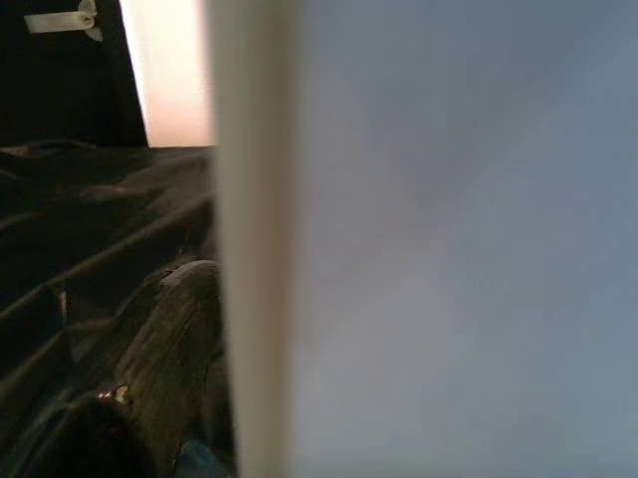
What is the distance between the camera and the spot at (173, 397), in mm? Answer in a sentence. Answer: Along the camera's viewing axis, the spot at (173, 397) is 68 millimeters out.
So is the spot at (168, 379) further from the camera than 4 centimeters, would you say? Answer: yes
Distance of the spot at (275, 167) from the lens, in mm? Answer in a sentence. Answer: Measured from the camera, the spot at (275, 167) is 100 millimeters away.
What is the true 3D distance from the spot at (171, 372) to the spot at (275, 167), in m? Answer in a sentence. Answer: From the spot at (171, 372) to the spot at (275, 167) it is 0.054 meters.
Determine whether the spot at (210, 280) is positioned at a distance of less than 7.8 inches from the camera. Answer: yes
